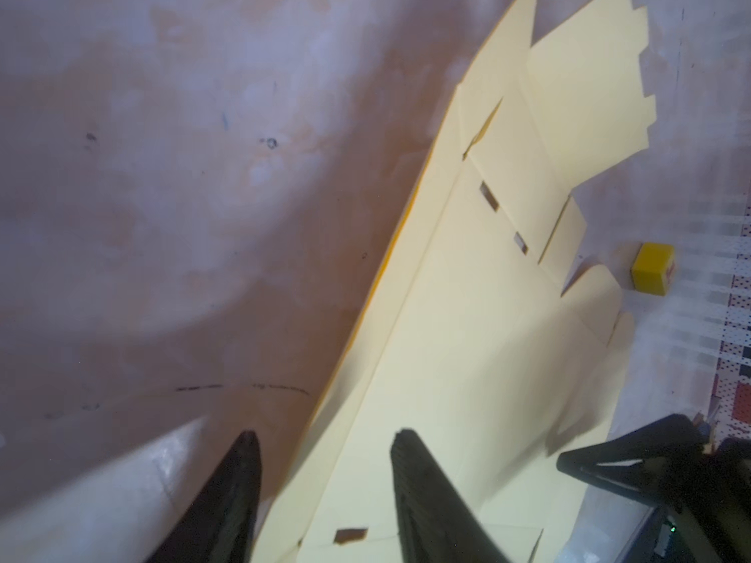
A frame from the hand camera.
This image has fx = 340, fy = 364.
I can touch the sheet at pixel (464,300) with my fingertips by moving 6.0 centimeters to the right, 0.8 centimeters up and 6.0 centimeters forward.
The left/right displacement of the small yellow cube relative to the tool tip is 25.9 centimeters to the right.
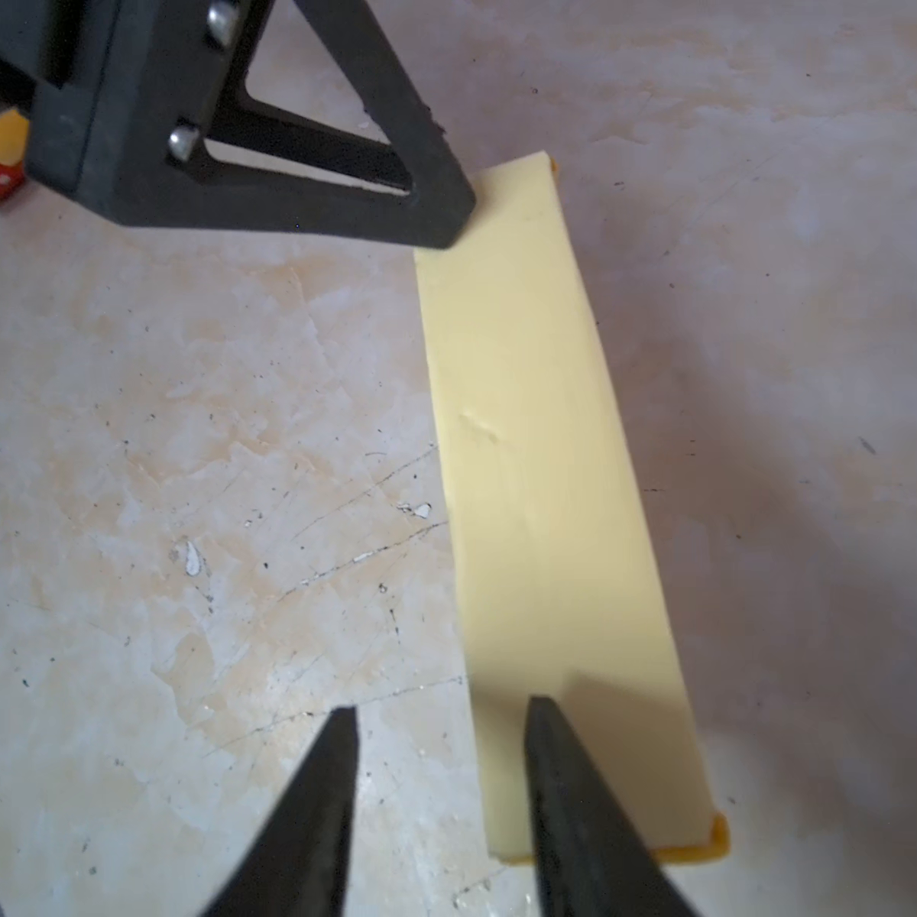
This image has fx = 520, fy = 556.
I can touch the paper box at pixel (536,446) with my fingertips by moving 2.3 centimeters to the right, 3.6 centimeters up and 4.0 centimeters forward.
